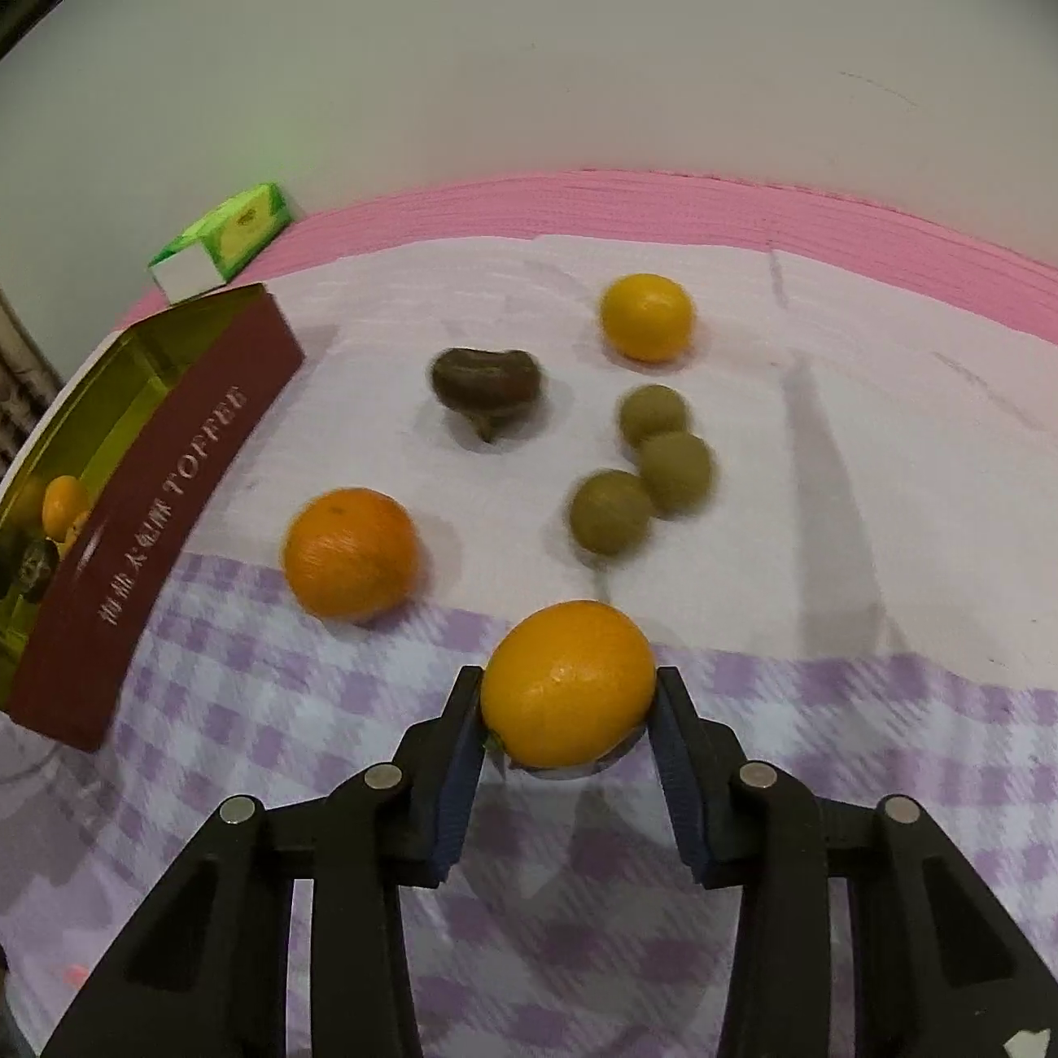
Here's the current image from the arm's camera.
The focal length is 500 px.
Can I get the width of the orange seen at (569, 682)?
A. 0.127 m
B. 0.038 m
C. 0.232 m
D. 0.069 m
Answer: B
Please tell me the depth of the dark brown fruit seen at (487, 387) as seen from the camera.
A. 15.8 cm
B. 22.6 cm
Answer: A
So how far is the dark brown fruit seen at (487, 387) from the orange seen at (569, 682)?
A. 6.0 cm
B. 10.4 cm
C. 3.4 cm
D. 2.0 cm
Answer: B
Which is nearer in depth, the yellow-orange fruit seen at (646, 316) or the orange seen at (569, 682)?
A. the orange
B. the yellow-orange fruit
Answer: A
